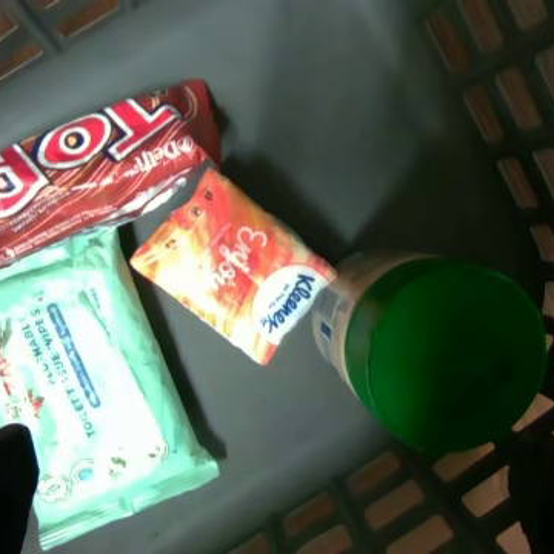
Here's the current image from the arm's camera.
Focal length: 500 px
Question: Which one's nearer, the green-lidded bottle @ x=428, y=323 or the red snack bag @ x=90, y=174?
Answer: green-lidded bottle

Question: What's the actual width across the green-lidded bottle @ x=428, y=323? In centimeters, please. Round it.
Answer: 8

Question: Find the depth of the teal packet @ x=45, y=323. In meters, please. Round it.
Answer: 0.21

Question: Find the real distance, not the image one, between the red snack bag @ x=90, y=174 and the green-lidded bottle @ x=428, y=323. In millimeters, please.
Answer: 140

